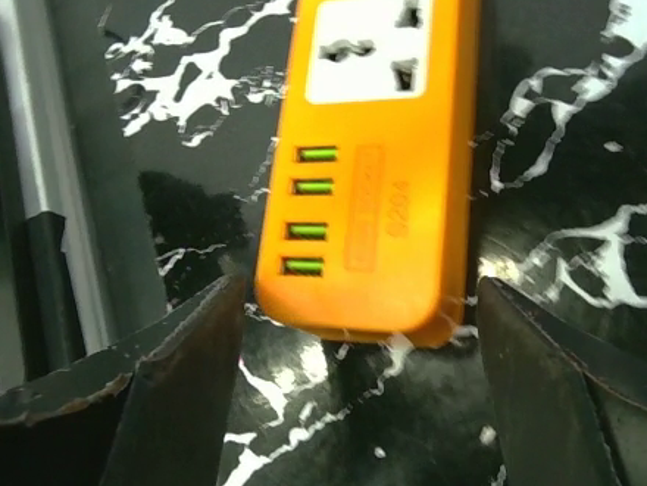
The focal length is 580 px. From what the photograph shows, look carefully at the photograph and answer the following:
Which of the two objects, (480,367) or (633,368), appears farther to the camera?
(480,367)

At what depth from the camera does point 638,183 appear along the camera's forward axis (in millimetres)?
149

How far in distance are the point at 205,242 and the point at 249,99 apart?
54mm

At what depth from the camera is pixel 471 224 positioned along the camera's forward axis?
0.543ft

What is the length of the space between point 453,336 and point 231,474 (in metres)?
0.078

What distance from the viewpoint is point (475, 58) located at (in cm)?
17.1

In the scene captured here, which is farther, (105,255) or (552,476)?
(105,255)

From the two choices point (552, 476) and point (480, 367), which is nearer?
point (552, 476)

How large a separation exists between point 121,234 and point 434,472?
0.154 m

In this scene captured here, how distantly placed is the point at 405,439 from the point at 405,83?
97mm

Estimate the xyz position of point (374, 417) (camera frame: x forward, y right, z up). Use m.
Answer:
(0.163, 0.014, -0.049)

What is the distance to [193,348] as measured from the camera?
0.111 m

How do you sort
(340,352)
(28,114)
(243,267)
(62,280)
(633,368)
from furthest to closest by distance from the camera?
(28,114), (62,280), (243,267), (340,352), (633,368)

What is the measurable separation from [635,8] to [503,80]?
0.043 m

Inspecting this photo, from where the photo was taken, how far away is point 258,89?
21.0cm

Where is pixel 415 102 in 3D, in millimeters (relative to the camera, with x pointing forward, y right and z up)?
(148, 24, 37)

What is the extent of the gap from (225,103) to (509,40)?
0.103 metres

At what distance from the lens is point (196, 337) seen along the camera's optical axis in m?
0.112

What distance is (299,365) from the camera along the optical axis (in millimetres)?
176

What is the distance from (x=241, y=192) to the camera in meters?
0.201

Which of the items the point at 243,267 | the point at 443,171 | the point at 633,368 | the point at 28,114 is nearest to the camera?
the point at 633,368

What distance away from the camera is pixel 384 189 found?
14.5 centimetres

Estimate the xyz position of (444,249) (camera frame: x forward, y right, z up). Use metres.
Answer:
(0.138, 0.029, -0.002)
